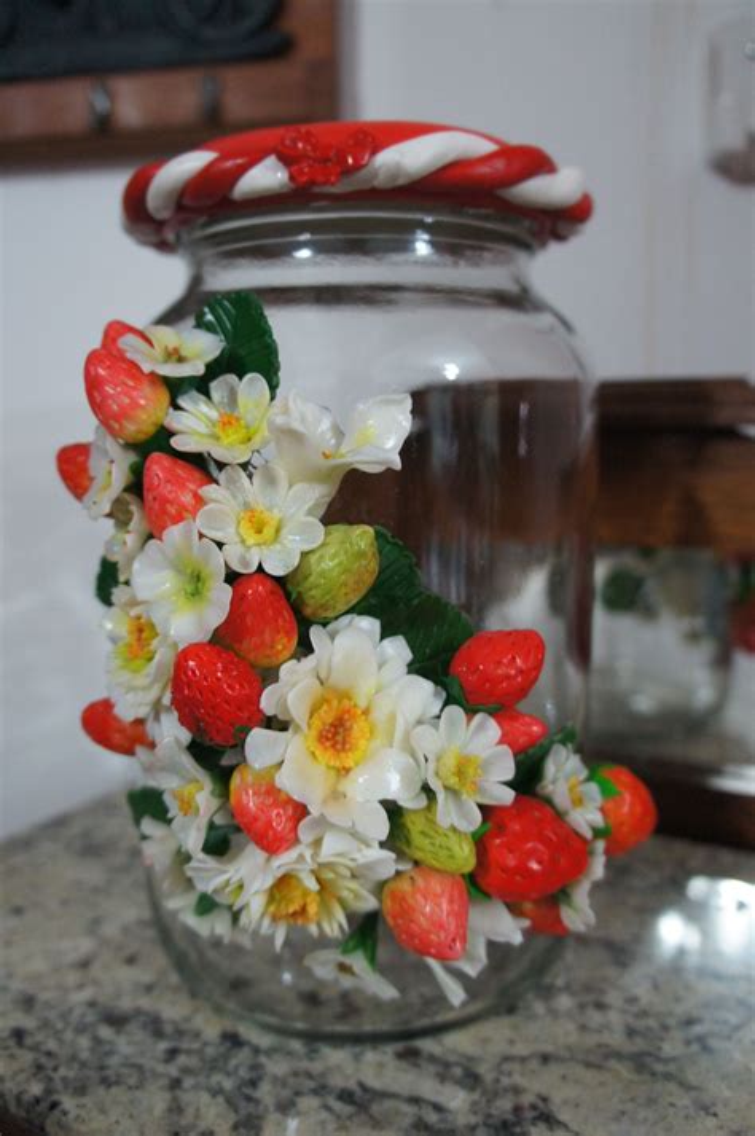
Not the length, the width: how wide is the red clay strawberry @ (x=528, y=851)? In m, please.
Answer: 0.025 m
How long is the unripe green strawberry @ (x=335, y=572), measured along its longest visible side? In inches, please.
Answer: 1.0 in
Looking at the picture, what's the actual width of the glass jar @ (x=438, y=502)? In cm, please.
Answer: 12.3 cm
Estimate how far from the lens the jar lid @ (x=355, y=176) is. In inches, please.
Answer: 15.4 in
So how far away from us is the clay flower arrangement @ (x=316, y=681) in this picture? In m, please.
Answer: 0.373 m
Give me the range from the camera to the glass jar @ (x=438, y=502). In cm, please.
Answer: 41.8 cm
